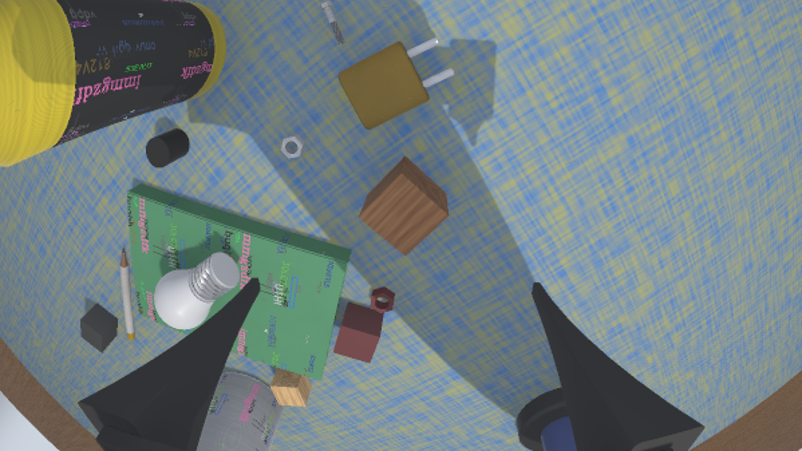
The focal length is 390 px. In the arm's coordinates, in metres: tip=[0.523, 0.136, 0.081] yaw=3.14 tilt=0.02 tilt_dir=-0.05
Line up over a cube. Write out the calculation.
Cube: at (405, 206)
Where the gripper would land: (403, 215)
Error right in the picture ≈ 0.001 m
Error up in the picture ≈ 0.005 m
Picture right, in the arm's axes = (cos(yaw), sin(yaw)) = (cos(3.14), sin(3.14)) = (-1.000, 0.002)
Picture up, in the arm's axes = (-sin(yaw), cos(yaw)) = (-0.002, -1.000)
Move = error right × picture right + error up × picture up = 0.001 × (-1.000, 0.002) + 0.005 × (-0.002, -1.000) = (-0.001, -0.005) m
New position = tip + move = (0.523, 0.136) + (-0.001, -0.005) = (0.522, 0.131) m
Length of the move = √((-0.001)² + (-0.005)²) = 0.005 m
Lined up before the move (within 0.02 m)? 0.005 < 0.02, so yes
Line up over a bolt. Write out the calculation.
Bolt: at (332, 20)
Where the gripper would land: (403, 215)
Error right in the picture ≈ -0.042 m
Error up in the picture ≈ 0.106 m
Picture right, in the arm's axes = (cos(yaw), sin(yaw)) = (cos(3.14), sin(3.14)) = (-1.000, 0.002)
Picture up, in the arm's axes = (-sin(yaw), cos(yaw)) = (-0.002, -1.000)
Move = error right × picture right + error up × picture up = -0.042 × (-1.000, 0.002) + 0.106 × (-0.002, -1.000) = (0.042, -0.106) m
New position = tip + move = (0.523, 0.136) + (0.042, -0.106) = (0.565, 0.030) m
Length of the move = √(0.042² + (-0.106)²) = 0.114 m
Lined up before the move (within 0.02 m)? 0.114 ≥ 0.02, so no
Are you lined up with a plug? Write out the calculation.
Plug: at (387, 83)
Where the gripper would land: (403, 215)
Error right in the picture ≈ -0.009 m
Error up in the picture ≈ 0.069 m
Picture right, in the arm's axes = (cos(yaw), sin(yaw)) = (cos(3.14), sin(3.14)) = (-1.000, 0.002)
Picture up, in the arm's axes = (-sin(yaw), cos(yaw)) = (-0.002, -1.000)
Move = error right × picture right + error up × picture up = -0.009 × (-1.000, 0.002) + 0.069 × (-0.002, -1.000) = (0.009, -0.069) m
New position = tip + move = (0.523, 0.136) + (0.009, -0.069) = (0.532, 0.067) m
Length of the move = √(0.009² + (-0.069)²) = 0.070 m
Lined up (within 0.02 m)? 0.070 ≥ 0.02, so no
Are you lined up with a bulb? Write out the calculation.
Bulb: at (194, 291)
Where the gripper would land: (403, 215)
Error right in the picture ≈ -0.135 m
Error up in the picture ≈ -0.049 m
Picture right, in the arm's axes = (cos(yaw), sin(yaw)) = (cos(3.14), sin(3.14)) = (-1.000, 0.002)
Picture up, in the arm's axes = (-sin(yaw), cos(yaw)) = (-0.002, -1.000)
Move = error right × picture right + error up × picture up = -0.135 × (-1.000, 0.002) + (-0.049) × (-0.002, -1.000) = (0.135, 0.049) m
New position = tip + move = (0.523, 0.136) + (0.135, 0.049) = (0.658, 0.185) m
Length of the move = √(0.135² + 0.049²) = 0.144 m
Lined up (within 0.02 m)? 0.144 ≥ 0.02, so no
